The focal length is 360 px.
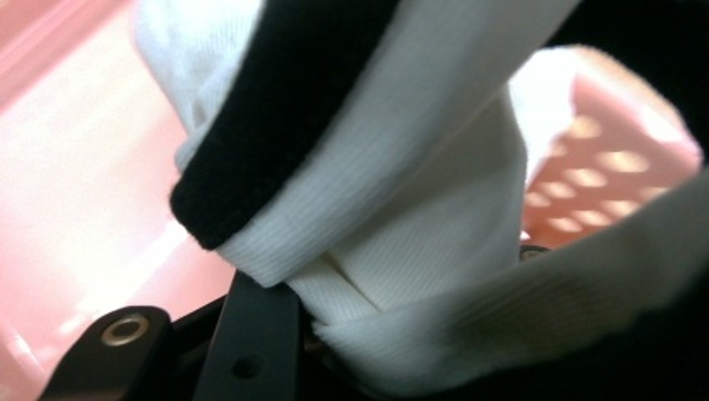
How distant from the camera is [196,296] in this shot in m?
0.162

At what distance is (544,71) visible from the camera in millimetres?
96

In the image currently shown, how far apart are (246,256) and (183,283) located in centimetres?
12.1

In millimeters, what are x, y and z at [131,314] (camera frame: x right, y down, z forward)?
(-41, 21, 66)

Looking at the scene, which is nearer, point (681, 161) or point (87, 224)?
point (681, 161)

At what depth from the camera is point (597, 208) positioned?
121 mm

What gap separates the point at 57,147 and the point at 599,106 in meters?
0.223

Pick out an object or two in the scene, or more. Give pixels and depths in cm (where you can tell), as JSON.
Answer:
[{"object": "black band", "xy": [286, 109]}, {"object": "white cloth", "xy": [418, 251], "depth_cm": 6.6}]

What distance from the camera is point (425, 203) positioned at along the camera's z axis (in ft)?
0.207

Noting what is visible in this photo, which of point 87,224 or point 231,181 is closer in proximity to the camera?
point 231,181

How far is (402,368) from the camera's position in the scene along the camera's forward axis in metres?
0.062

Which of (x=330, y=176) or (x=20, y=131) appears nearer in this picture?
(x=330, y=176)

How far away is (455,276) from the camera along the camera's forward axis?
69 millimetres

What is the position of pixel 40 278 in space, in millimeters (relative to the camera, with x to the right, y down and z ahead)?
(-143, 35, 164)

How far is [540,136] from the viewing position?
113 millimetres

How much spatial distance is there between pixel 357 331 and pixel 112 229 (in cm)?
15.4

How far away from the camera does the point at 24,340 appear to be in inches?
6.27
